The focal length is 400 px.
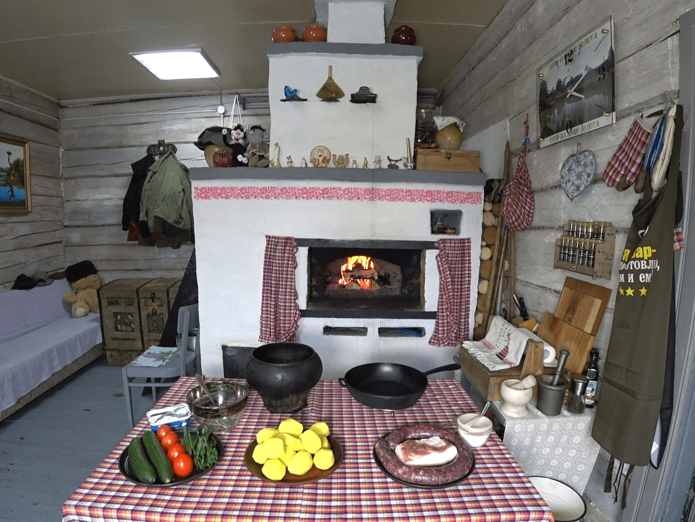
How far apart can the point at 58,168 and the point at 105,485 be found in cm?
475

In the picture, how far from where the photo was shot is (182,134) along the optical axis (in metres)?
4.61

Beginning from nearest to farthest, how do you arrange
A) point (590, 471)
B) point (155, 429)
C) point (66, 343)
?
point (155, 429) → point (590, 471) → point (66, 343)

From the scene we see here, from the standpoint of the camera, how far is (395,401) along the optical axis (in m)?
1.60

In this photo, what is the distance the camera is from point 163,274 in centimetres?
482

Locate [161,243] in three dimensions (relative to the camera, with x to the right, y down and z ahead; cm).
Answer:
(-213, -20, 449)

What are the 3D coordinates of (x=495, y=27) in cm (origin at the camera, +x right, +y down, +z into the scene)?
(109, -172, 297)

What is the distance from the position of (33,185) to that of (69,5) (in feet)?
8.02

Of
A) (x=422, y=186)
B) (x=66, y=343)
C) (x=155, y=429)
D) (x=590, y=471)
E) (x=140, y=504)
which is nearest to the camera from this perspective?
(x=140, y=504)

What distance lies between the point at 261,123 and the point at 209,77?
2.46ft

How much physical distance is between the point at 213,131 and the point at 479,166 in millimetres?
2359

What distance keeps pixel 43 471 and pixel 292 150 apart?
271 cm

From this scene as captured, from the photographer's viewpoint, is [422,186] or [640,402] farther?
[422,186]

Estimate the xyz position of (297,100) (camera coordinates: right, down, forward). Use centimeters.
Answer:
(-37, -116, 288)

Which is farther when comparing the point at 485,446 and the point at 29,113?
the point at 29,113

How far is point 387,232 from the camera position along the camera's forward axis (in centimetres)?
288

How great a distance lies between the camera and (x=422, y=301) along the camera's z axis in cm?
298

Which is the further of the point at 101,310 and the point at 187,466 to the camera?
the point at 101,310

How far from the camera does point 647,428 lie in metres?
1.48

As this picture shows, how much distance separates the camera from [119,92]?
14.7ft

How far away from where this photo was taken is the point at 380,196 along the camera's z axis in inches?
111

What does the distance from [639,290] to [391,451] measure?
1.09 m

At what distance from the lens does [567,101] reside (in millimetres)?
2053
